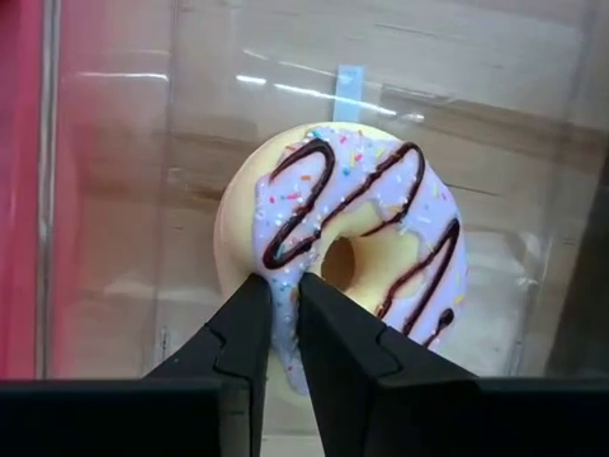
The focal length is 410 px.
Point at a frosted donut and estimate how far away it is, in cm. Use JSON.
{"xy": [334, 183], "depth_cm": 10.6}
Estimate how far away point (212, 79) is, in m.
0.141
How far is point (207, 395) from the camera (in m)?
0.035
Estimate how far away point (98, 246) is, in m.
0.147
